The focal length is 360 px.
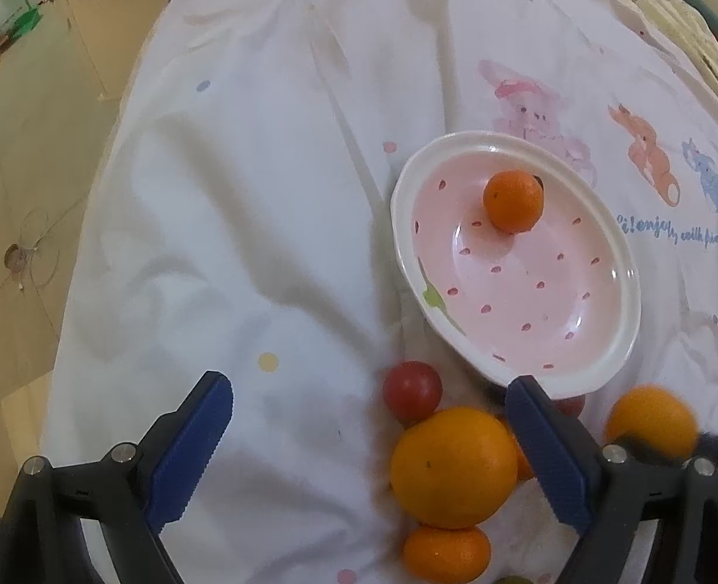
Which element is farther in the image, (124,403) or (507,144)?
(507,144)

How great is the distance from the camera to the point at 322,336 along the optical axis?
187 millimetres

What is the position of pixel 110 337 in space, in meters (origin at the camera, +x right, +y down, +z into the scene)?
(-0.140, 0.027, 0.168)

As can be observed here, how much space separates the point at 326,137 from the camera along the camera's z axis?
22.2 cm

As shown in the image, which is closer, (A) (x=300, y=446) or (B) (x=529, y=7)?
(A) (x=300, y=446)

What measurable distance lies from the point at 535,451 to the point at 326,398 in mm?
111

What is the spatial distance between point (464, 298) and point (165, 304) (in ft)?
0.560

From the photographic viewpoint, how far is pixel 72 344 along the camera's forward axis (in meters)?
0.177

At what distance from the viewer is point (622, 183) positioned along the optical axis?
0.892 feet

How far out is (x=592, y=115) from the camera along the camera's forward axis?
0.298m

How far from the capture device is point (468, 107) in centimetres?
26.8

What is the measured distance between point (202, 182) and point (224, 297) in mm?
71

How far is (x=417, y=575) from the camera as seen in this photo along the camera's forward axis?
140mm

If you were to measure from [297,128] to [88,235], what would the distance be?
0.530ft

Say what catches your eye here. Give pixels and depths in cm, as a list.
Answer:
- plate (624, 277): 22.3 cm
- white cloth (260, 207): 19.0 cm

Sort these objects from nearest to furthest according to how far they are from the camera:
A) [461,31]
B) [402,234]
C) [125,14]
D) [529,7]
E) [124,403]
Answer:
1. [124,403]
2. [402,234]
3. [461,31]
4. [529,7]
5. [125,14]

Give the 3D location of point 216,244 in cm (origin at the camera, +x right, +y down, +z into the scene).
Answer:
(-7.7, -2.5, 18.5)

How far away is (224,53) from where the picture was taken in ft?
0.683
